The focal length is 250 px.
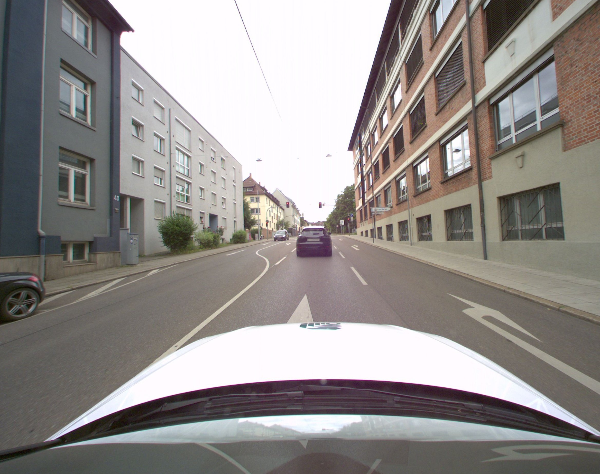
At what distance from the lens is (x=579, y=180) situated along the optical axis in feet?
18.6

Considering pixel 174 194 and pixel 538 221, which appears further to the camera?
pixel 174 194

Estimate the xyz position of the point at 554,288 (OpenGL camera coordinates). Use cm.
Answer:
(558, -112, -511)

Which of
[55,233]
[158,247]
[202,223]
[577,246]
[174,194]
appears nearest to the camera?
[577,246]

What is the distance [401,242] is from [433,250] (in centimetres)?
670

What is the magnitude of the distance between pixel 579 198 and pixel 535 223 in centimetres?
170

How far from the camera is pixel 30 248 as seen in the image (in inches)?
377

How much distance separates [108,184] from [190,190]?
13.4 metres

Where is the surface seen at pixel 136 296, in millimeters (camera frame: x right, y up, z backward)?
(-4304, -1541, -6982)

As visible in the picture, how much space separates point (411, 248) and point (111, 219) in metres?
16.4

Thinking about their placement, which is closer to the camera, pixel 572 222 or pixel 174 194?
pixel 572 222

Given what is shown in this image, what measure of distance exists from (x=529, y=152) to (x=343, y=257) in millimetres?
8245

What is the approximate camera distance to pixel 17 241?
30.2 ft

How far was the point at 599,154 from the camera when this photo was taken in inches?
204

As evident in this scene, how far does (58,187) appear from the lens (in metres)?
10.7

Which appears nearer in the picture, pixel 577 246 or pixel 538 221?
pixel 577 246

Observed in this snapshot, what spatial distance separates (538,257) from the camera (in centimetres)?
696

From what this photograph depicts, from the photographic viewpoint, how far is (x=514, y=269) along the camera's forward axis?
7185 millimetres

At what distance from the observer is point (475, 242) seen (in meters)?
9.94

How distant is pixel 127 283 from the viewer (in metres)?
9.24

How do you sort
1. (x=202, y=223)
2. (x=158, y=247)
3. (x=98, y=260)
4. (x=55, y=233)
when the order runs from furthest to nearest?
(x=202, y=223) > (x=158, y=247) > (x=98, y=260) > (x=55, y=233)

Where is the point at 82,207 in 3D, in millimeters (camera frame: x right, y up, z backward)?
(-9559, 1304, -11697)

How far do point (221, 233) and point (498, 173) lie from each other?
2505 cm
